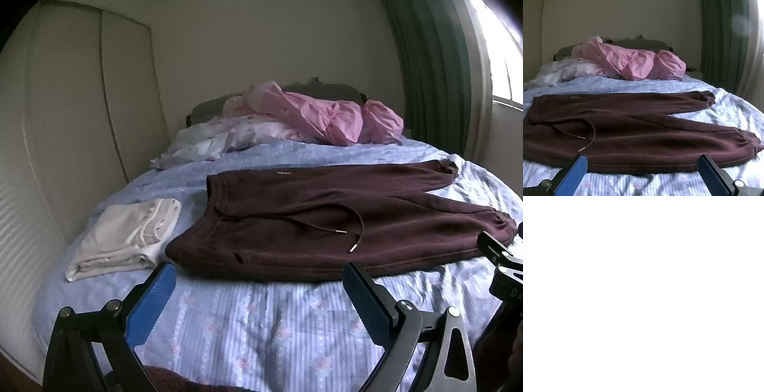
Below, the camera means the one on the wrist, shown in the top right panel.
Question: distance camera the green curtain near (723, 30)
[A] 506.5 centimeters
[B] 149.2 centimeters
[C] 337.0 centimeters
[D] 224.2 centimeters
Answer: [B]

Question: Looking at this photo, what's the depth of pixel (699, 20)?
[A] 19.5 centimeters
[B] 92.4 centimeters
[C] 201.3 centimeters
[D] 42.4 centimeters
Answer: [C]

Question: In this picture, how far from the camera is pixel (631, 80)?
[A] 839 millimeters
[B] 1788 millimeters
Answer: [A]

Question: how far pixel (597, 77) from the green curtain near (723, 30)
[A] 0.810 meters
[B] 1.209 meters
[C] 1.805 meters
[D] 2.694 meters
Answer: [C]

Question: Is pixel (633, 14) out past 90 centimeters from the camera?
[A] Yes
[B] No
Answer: [A]

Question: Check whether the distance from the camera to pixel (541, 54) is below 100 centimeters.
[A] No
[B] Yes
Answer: [A]

